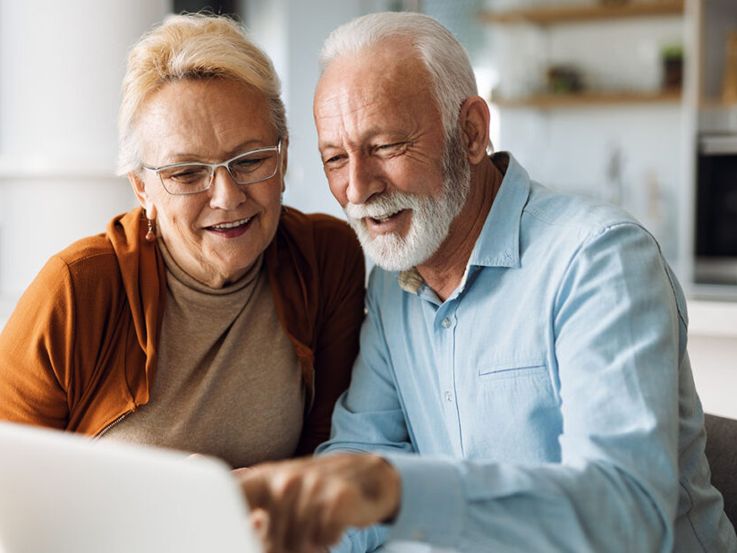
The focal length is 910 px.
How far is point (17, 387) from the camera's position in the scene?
137 centimetres

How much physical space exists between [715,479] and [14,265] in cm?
182

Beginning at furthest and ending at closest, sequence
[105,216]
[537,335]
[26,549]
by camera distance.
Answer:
[105,216] → [537,335] → [26,549]

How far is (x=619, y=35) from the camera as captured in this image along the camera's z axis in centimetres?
502

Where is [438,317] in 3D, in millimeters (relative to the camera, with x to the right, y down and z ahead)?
(109, 63, 1413)

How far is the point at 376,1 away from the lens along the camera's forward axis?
5.72 m

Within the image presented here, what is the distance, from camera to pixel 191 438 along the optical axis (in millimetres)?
1493

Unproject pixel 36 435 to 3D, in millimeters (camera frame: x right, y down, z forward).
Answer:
(-268, 128, 742)

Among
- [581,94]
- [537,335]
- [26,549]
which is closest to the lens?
[26,549]

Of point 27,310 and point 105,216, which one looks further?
point 105,216

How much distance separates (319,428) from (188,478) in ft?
3.30

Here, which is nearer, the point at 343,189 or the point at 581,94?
the point at 343,189

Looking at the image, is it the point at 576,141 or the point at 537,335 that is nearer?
the point at 537,335

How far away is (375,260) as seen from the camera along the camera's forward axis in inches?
56.3

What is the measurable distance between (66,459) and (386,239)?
2.50 feet

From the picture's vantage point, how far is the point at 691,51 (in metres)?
4.15

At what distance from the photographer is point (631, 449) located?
3.33ft

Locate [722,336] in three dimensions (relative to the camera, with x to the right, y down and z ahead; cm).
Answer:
(86, 14, 218)

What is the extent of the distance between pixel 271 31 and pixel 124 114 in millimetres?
4348

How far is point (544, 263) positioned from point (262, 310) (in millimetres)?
552

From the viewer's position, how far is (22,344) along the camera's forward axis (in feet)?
4.52

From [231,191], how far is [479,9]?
4.38 m

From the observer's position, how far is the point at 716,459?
1.41 meters
